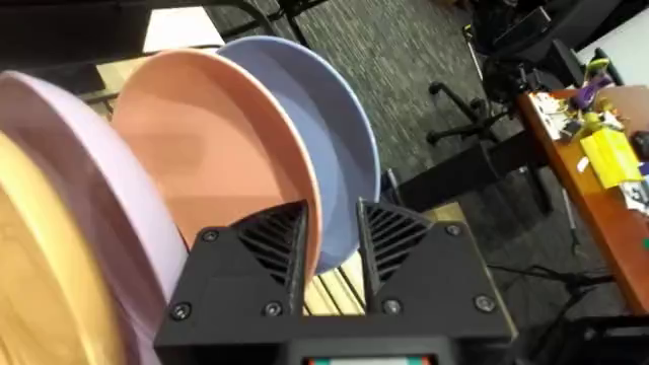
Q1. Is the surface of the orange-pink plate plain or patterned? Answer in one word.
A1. Plain

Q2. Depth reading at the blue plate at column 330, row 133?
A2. 0.257 meters

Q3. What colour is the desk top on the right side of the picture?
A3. The desk top is orange-brown.

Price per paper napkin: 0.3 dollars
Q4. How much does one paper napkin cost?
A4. One paper napkin costs 0.3 dollars.

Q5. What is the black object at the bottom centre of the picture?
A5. It is a robot gripper with two ribbed fingers.

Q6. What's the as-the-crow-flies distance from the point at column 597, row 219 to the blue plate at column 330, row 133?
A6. 1.092 meters

